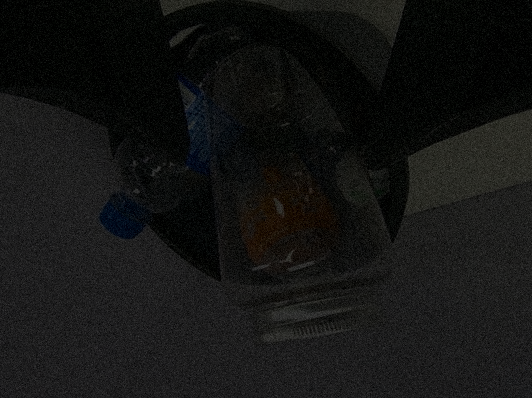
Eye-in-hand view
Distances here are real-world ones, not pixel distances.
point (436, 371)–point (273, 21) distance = 0.27 m.
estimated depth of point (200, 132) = 0.19 m.
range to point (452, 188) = 0.39 m.
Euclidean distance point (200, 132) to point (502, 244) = 0.30 m.
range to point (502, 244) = 0.31 m.
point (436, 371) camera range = 0.25 m.
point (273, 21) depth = 0.15 m.
